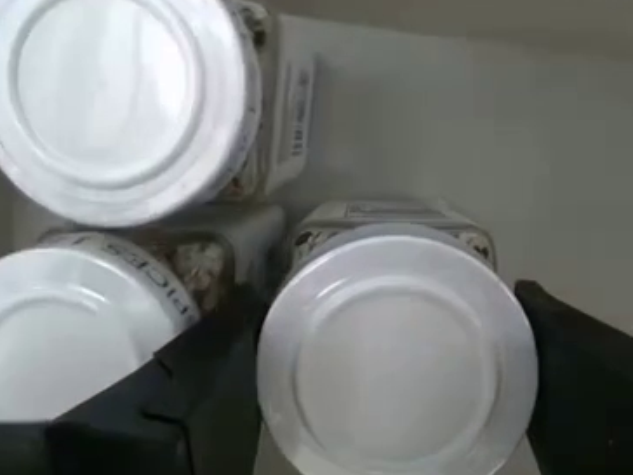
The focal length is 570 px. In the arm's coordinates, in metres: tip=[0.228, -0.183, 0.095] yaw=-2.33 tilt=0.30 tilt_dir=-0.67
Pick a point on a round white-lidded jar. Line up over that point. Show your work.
Round white-lidded jar: pixel (399, 359)
Going straight down, the gripper lands at: (384, 313)
Gap right in the image ≈ 0.001 m
Gap up in the image ≈ -0.002 m
Image right, in the arm's axes = (cos(yaw), sin(yaw)) = (cos(-2.33), sin(-2.33)) = (-0.688, -0.725)
Image up, in the arm's axes = (-sin(yaw), cos(yaw)) = (0.725, -0.688)
Move = gap right × image right + gap up × image up = 0.001 × (-0.688, -0.725) + (-0.002) × (0.725, -0.688) = (-0.002, 0.001) m
New position = tip + move = (0.228, -0.183) + (-0.002, 0.001) = (0.226, -0.182) m
Distance to move = √((-0.002)² + 0.001²) = 0.002 m
Lined up before moving (within 0.02 m)? 0.002 < 0.02, so yes
